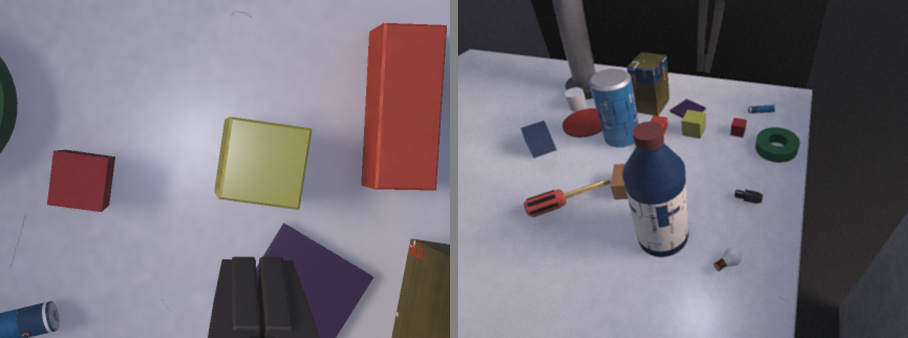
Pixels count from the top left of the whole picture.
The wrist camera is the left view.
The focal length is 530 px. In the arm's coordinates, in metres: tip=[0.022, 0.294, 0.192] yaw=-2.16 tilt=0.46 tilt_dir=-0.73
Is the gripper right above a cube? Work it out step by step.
Cube: at (262, 163)
Where the gripper would land: (227, 223)
Gap right in the image: about 0.011 m
Gap up in the image: about 0.032 m
Image right, in the arm's axes = (cos(yaw), sin(yaw)) = (cos(-2.16), sin(-2.16)) = (-0.556, -0.831)
Image up, in the arm's axes = (-sin(yaw), cos(yaw)) = (0.831, -0.556)
Move = gap right * image right + gap up * image up = 0.011 * (-0.556, -0.831) + 0.032 * (0.831, -0.556) = (0.020, -0.027) m
New position = tip + move = (0.022, 0.294) + (0.020, -0.027) = (0.042, 0.267) m
Distance to move = sqrt(0.020^2 + (-0.027)^2) = 0.034 m
Lined up (within 0.02 m)? 0.034 >= 0.02, so no
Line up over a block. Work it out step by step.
Block: at (81, 180)
Where the gripper would land: (227, 223)
Gap right in the image: about -0.065 m
Gap up in the image: about 0.022 m
Image right, in the arm's axes = (cos(yaw), sin(yaw)) = (cos(-2.16), sin(-2.16)) = (-0.556, -0.831)
Image up, in the arm's axes = (-sin(yaw), cos(yaw)) = (0.831, -0.556)
Move = gap right * image right + gap up * image up = -0.065 * (-0.556, -0.831) + 0.022 * (0.831, -0.556) = (0.054, 0.042) m
New position = tip + move = (0.022, 0.294) + (0.054, 0.042) = (0.076, 0.336) m
Distance to move = sqrt(0.054^2 + 0.042^2) = 0.068 m
Lined up before the move (within 0.02 m)? 0.068 >= 0.02, so no
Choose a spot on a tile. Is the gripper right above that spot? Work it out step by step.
Tile: at (321, 280)
Where the gripper would land: (227, 223)
Gap right in the image: about 0.045 m
Gap up in the image: about -0.026 m
Image right, in the arm's axes = (cos(yaw), sin(yaw)) = (cos(-2.16), sin(-2.16)) = (-0.556, -0.831)
Image up, in the arm's axes = (-sin(yaw), cos(yaw)) = (0.831, -0.556)
Move = gap right * image right + gap up * image up = 0.045 * (-0.556, -0.831) + (-0.026) * (0.831, -0.556) = (-0.047, -0.023) m
New position = tip + move = (0.022, 0.294) + (-0.047, -0.023) = (-0.025, 0.271) m
Distance to move = sqrt((-0.047)^2 + (-0.023)^2) = 0.052 m
Lined up (within 0.02 m)? 0.052 >= 0.02, so no
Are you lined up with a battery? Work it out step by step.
Battery: at (1, 328)
Where the gripper would land: (227, 223)
Gap right in the image: about -0.105 m
Gap up in the image: about -0.046 m
Image right, in the arm's axes = (cos(yaw), sin(yaw)) = (cos(-2.16), sin(-2.16)) = (-0.556, -0.831)
Image up, in the arm's axes = (-sin(yaw), cos(yaw)) = (0.831, -0.556)
Move = gap right * image right + gap up * image up = -0.105 * (-0.556, -0.831) + (-0.046) * (0.831, -0.556) = (0.020, 0.113) m
New position = tip + move = (0.022, 0.294) + (0.020, 0.113) = (0.042, 0.407) m
Distance to move = sqrt(0.020^2 + 0.113^2) = 0.115 m
Lined up (within 0.02 m)? 0.115 >= 0.02, so no
